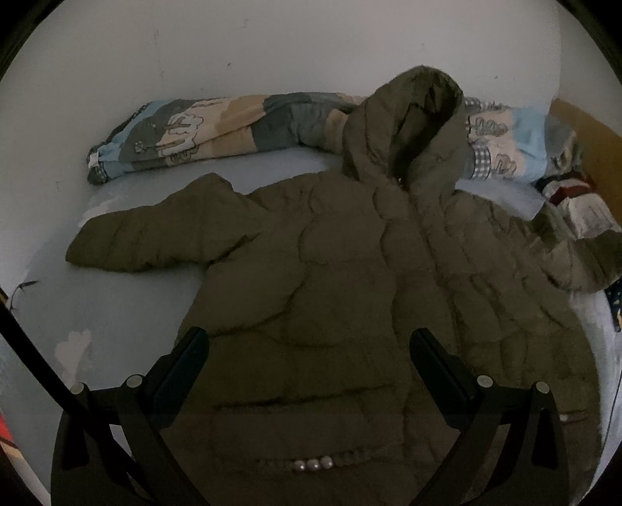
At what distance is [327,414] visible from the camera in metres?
0.148

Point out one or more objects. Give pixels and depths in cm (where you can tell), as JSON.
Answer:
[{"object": "dark cable", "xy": [27, 343]}, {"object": "pale blue bed sheet", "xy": [128, 311], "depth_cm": 24.2}, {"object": "rolled patterned quilt", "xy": [218, 129], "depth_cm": 49.7}, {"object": "olive hooded puffer jacket", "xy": [350, 280], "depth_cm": 23.5}]

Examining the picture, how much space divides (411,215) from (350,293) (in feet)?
0.597

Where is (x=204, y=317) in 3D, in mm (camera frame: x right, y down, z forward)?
(-97, 53, 203)

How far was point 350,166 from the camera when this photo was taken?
398mm

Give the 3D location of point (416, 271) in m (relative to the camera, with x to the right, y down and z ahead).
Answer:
(0.117, 0.013, 0.244)

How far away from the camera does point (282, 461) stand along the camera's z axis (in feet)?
0.399

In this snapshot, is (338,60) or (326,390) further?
(338,60)

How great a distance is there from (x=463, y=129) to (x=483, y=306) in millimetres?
353

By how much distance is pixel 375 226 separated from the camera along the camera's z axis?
30.6 centimetres

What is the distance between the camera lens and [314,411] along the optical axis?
0.491 feet

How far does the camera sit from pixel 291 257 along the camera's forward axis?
0.845 feet

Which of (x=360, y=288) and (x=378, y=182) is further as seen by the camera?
(x=378, y=182)

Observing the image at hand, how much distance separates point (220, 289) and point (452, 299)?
0.773 ft

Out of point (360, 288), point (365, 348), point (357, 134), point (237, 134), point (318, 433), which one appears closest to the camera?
point (318, 433)

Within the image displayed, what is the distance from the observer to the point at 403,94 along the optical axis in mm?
344

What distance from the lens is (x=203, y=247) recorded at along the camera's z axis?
25.7cm

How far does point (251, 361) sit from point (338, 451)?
0.098 m
